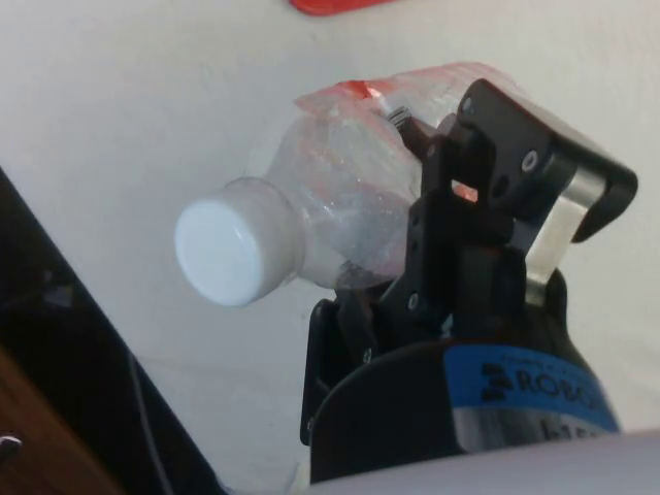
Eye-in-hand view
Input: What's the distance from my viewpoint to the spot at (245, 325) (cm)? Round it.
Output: Roughly 72 centimetres from the viewpoint.
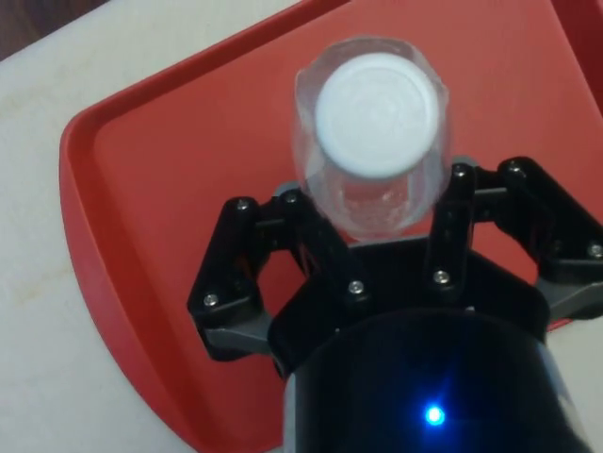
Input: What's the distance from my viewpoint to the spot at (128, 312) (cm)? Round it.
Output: Roughly 38 centimetres from the viewpoint.
